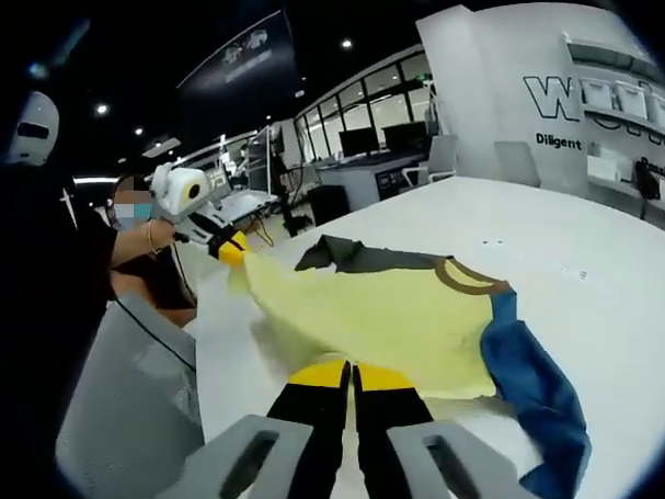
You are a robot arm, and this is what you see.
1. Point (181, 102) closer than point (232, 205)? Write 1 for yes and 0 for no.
0
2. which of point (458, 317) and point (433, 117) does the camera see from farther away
point (433, 117)
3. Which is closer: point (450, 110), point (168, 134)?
point (450, 110)
